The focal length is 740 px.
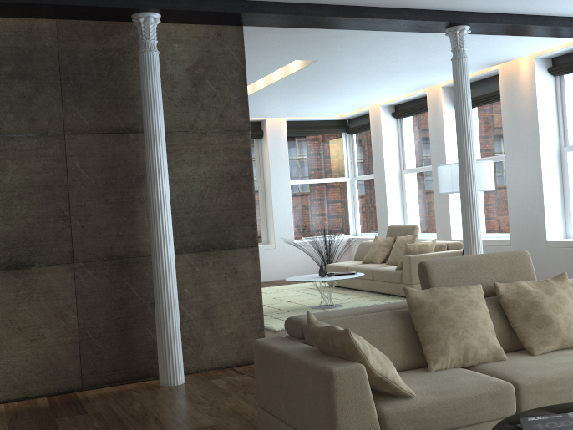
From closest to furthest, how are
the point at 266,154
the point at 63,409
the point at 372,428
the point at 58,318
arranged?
the point at 372,428 → the point at 63,409 → the point at 58,318 → the point at 266,154

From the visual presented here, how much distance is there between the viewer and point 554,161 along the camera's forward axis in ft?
30.8

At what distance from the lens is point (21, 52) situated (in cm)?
568

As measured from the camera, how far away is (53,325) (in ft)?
18.8

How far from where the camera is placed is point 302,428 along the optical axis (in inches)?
140

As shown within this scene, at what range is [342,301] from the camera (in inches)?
389

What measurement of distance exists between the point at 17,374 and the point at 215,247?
181cm

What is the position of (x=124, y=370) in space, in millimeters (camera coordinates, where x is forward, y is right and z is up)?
(5925, -1286, -1237)

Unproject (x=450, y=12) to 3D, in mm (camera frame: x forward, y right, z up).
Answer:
(6683, 1488, 1840)

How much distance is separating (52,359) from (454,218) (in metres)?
7.12

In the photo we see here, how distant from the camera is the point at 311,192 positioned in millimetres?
14399

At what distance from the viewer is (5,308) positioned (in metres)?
5.60

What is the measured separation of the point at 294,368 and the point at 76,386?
9.22 ft

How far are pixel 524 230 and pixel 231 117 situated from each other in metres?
5.04

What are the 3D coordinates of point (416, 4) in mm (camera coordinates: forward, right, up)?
(6400, 1127, 1826)

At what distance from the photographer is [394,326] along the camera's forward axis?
406cm

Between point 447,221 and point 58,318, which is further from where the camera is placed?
point 447,221

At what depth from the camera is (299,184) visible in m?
14.3

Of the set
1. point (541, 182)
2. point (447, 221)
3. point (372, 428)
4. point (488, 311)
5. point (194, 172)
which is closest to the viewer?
point (372, 428)

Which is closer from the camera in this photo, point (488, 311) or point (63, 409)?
point (488, 311)

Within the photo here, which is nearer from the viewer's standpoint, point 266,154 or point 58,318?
point 58,318

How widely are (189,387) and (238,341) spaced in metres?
0.76

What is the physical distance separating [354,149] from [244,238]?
339 inches
